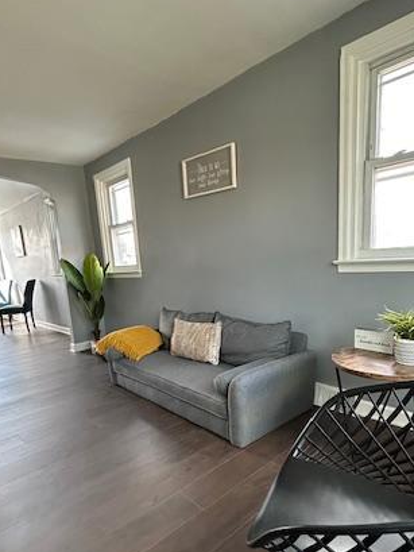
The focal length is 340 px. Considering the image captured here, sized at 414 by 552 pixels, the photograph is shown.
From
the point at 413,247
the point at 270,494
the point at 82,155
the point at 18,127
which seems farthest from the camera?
the point at 82,155

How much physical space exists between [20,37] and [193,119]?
1.48 metres

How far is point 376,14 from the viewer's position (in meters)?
2.23

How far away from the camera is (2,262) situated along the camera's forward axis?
818cm

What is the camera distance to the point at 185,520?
140cm

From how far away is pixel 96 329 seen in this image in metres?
4.67

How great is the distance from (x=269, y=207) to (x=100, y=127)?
2.07 m

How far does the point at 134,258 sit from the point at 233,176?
1955mm

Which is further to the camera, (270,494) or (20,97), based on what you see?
(20,97)

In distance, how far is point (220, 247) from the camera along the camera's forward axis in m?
3.20

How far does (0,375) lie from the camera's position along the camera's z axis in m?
3.78

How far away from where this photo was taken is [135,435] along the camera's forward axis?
7.31 feet

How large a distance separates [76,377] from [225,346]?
1.94 meters

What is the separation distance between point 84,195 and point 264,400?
4.08 m

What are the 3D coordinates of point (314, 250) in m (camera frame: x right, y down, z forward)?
(0.79, -0.15, 2.53)

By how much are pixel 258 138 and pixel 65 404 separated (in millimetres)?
2765

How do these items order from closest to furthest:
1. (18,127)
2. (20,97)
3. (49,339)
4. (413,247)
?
(413,247) → (20,97) → (18,127) → (49,339)

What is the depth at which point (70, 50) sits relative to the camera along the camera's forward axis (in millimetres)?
2473

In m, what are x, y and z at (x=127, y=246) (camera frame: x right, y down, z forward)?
(-1.06, -0.34, 4.59)

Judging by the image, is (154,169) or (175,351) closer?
(175,351)

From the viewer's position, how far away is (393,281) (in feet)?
7.08

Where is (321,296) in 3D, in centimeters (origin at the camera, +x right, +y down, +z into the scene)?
(85, 18, 250)

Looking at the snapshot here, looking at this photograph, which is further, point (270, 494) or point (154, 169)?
point (154, 169)
